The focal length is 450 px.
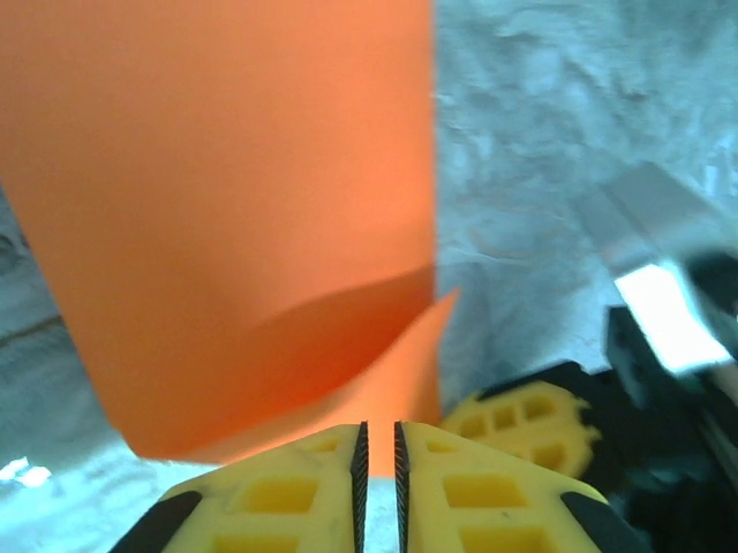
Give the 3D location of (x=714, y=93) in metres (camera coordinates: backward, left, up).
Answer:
(-0.274, -0.208, 0.113)

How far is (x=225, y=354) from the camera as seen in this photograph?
10.3 centimetres

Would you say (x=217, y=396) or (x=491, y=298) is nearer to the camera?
(x=217, y=396)

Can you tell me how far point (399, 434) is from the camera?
8.2 cm

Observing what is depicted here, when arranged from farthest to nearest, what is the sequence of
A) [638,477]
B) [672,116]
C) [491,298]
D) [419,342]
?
[672,116] > [491,298] > [419,342] > [638,477]

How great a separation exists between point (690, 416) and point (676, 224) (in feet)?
0.207

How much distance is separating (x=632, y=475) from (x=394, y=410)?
0.068m

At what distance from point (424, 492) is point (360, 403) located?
7.4 centimetres

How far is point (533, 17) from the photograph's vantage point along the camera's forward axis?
0.476 feet

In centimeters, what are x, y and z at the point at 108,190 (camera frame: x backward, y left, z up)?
(-8.1, 4.8, 1.6)

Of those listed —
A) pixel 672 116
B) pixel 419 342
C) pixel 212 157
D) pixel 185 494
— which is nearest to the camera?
pixel 185 494

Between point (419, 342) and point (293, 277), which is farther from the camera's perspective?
point (419, 342)

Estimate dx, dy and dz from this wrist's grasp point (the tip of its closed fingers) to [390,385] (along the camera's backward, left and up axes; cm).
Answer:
(-4.9, -0.4, 0.1)

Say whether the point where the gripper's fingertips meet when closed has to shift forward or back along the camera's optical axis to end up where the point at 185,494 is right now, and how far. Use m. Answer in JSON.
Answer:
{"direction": "back", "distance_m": 0.030}

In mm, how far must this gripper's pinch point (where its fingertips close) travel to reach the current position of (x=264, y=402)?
35

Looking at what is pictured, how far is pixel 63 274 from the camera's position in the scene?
7.9cm

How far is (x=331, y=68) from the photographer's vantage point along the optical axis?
0.103 metres

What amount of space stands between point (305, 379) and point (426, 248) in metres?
0.053

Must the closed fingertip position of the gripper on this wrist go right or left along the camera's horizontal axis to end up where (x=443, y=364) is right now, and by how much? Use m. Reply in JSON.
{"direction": "right", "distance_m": 0.023}

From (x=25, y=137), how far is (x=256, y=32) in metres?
0.046

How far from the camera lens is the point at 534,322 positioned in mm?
197

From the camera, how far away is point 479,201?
5.93 inches

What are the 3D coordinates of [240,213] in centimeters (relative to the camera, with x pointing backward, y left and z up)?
(-9.8, 2.9, 1.4)

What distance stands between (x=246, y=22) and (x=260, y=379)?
3.09 inches

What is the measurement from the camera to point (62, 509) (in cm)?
8.9

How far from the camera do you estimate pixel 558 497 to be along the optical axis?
61 millimetres
